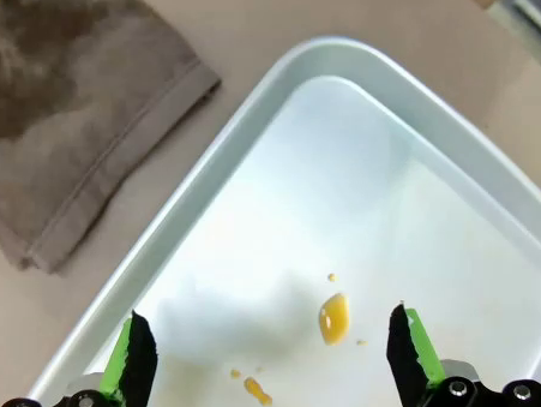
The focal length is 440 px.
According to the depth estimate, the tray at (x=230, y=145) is 241 millimetres from the camera.
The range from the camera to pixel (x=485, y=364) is 239 millimetres.
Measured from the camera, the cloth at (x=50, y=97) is 243 millimetres away.
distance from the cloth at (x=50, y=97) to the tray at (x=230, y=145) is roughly 119 millimetres
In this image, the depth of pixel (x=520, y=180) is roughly 248 millimetres.
